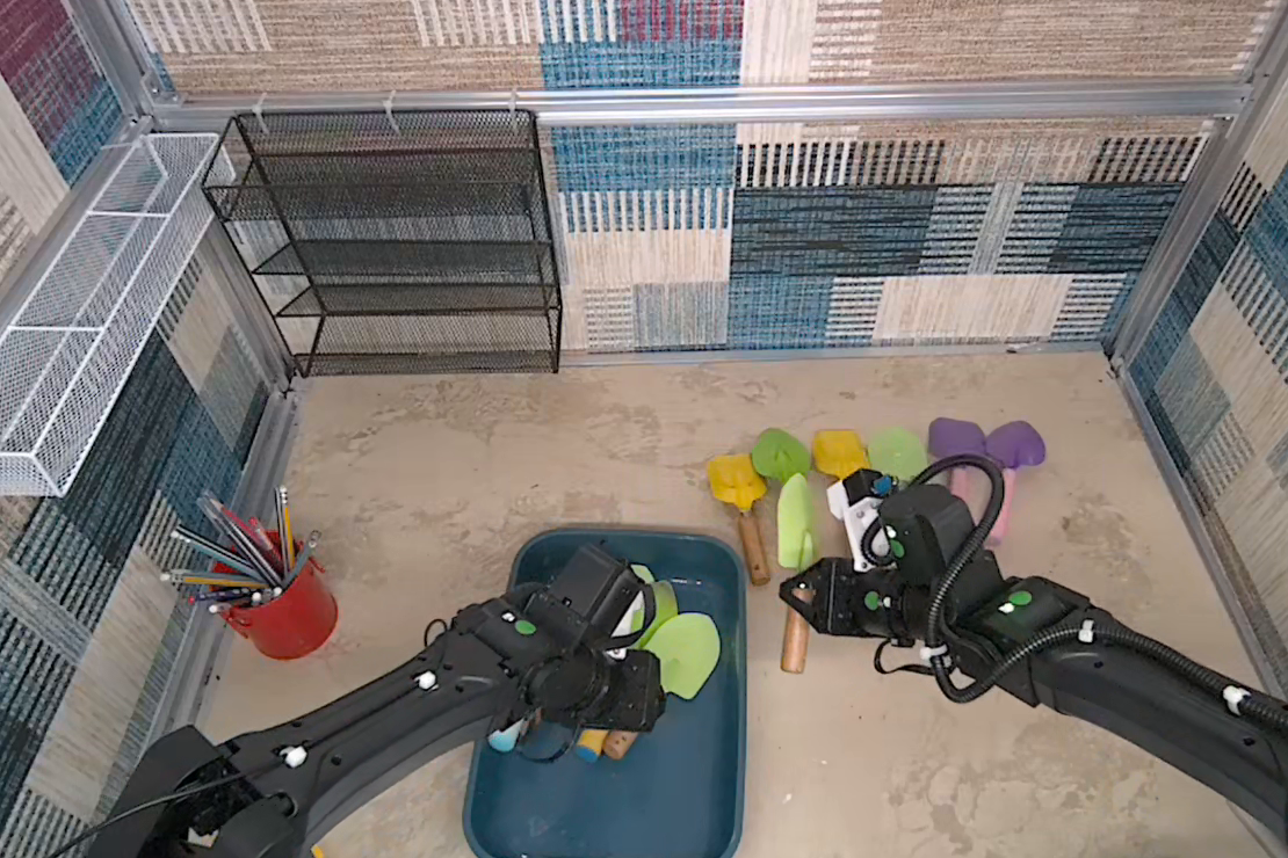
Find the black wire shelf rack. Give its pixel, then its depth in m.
(369, 239), 1.110 m
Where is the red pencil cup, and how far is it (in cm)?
(301, 619), 97.3 cm
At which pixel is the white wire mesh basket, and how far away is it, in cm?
(29, 416), 71.8 cm
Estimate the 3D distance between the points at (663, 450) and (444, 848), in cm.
52.2
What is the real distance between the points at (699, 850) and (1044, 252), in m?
0.851
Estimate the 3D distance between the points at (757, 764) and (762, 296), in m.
0.616
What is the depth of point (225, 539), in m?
0.893
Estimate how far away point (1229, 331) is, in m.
1.042
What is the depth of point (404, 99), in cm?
94.4
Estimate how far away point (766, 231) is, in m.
1.126
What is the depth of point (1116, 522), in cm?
105.1
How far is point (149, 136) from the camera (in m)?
0.930
